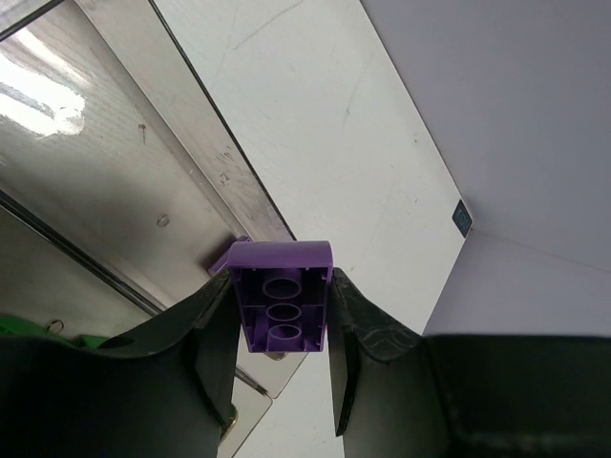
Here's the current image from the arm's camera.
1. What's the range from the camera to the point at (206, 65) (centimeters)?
About 20.9 cm
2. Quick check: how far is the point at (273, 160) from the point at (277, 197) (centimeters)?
About 2.9 cm
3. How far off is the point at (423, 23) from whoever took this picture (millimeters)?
About 276 mm
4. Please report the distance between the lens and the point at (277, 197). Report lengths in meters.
About 0.283 m
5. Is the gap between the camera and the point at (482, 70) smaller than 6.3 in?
No
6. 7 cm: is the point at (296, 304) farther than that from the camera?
Yes
